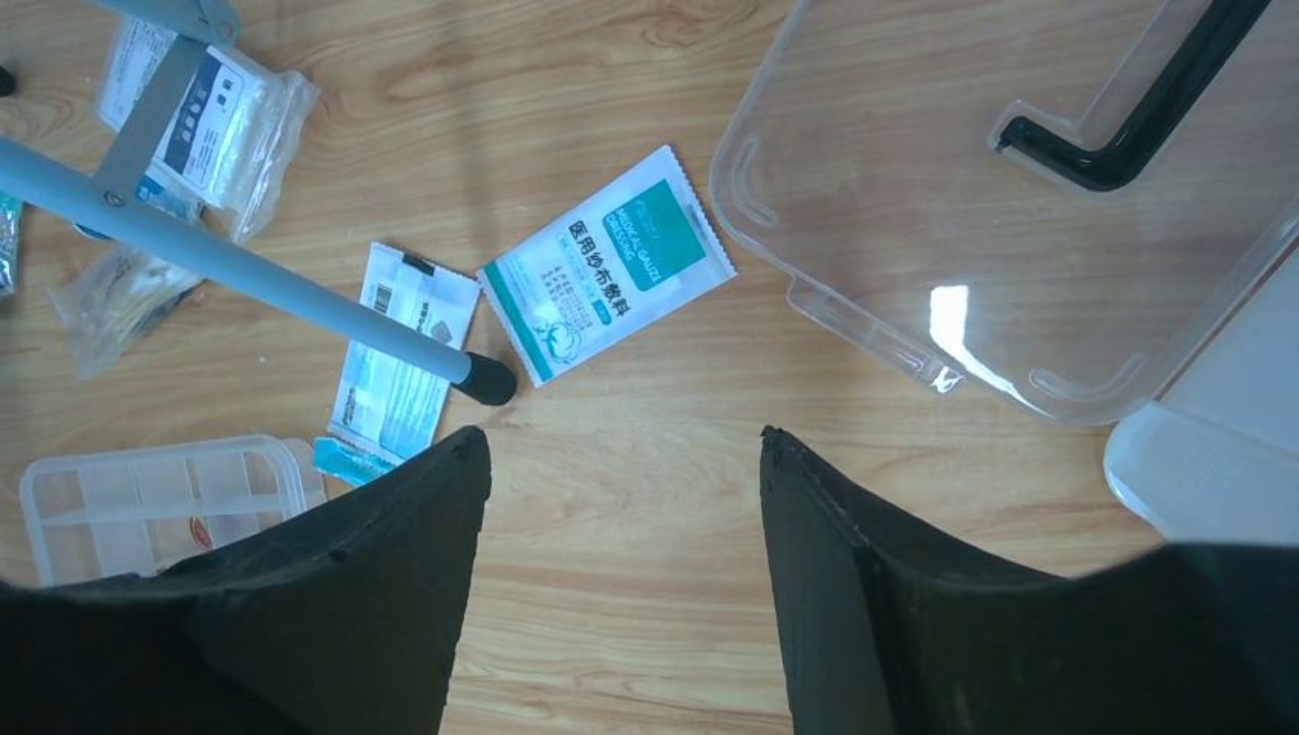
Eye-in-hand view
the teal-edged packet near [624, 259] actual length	4.0 inches.
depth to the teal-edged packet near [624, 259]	10.8 inches.
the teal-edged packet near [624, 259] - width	2.3 inches.
